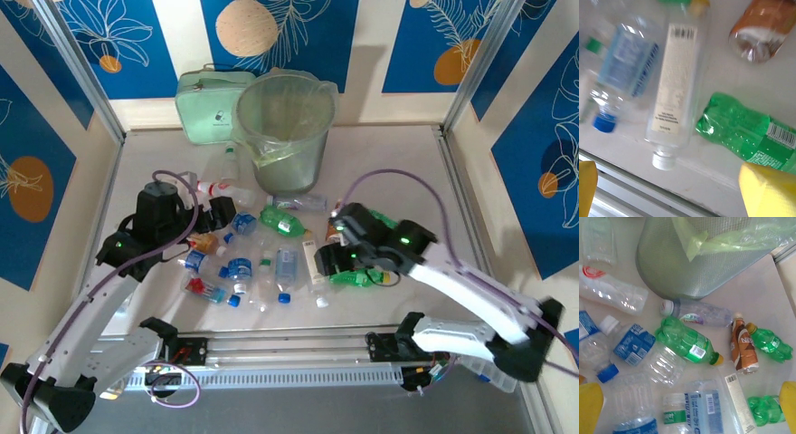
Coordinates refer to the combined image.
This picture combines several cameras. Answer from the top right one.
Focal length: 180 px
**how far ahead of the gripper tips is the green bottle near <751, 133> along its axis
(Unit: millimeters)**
Close to 95 mm.

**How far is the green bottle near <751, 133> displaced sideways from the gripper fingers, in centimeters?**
From here, 9.0 cm right.

